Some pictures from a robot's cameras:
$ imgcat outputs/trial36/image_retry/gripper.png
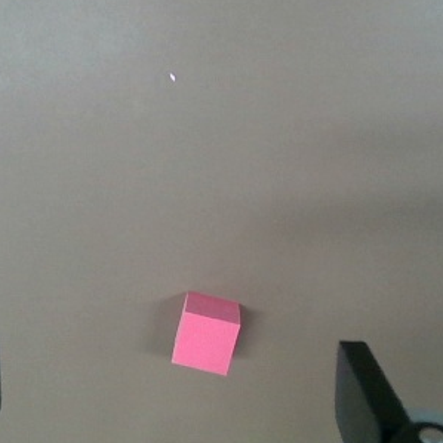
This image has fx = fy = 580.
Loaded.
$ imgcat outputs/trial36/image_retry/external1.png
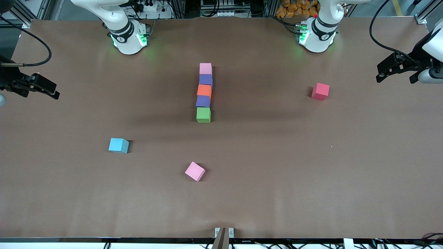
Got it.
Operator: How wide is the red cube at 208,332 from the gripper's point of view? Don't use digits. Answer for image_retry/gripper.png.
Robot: sixty-three millimetres
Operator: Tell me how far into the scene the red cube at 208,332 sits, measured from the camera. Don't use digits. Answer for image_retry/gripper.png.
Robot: five hundred ninety-eight millimetres
